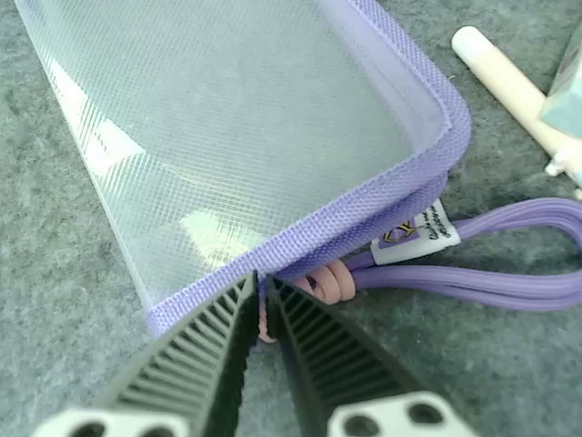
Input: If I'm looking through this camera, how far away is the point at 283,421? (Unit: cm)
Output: Roughly 14.2 centimetres.
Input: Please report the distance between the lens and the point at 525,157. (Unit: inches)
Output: 6.3 inches, roughly.
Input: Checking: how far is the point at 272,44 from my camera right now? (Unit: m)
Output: The depth is 0.184 metres.
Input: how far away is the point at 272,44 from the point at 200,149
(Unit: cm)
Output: I'd say 5.8 centimetres.
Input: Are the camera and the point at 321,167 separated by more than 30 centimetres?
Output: No
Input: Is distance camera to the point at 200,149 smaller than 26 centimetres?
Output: Yes
